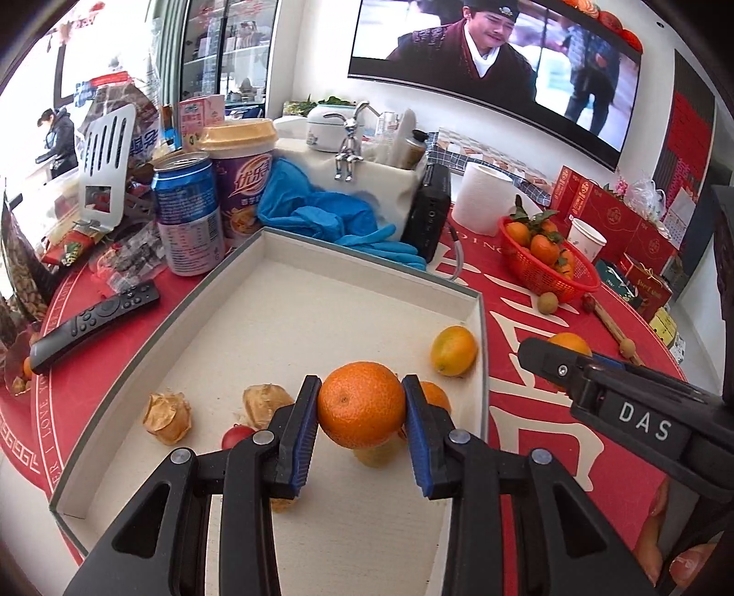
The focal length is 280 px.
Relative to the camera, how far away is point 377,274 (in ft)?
0.805

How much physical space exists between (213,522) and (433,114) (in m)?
1.980

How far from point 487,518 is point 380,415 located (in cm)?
5.5

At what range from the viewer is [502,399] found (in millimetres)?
195

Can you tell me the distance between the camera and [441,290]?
0.237 meters

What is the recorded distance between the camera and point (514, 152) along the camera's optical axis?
1406mm

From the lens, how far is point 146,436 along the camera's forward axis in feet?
0.417

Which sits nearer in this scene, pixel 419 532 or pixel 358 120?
pixel 419 532

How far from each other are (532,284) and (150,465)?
0.402 m

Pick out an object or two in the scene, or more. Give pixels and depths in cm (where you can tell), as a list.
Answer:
- small red fruit (235, 436)
- yellow-orange citrus (453, 350): 18.4 cm
- tangerine (363, 404): 9.6 cm
- can (188, 216): 19.7 cm
- shallow grey tray (367, 271): 24.6 cm
- remote (92, 321)

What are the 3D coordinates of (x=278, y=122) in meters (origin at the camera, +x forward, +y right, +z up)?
(0.288, -0.104, 0.242)

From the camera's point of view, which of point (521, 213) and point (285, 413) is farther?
point (521, 213)

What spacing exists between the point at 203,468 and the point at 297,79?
88.05 inches

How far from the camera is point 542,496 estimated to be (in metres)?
0.047

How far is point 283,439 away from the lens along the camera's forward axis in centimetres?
7.6

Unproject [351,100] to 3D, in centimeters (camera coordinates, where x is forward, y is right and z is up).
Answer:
(149.4, -6.1, 142.3)

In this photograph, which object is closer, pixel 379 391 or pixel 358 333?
pixel 379 391

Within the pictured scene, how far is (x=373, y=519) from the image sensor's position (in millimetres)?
124
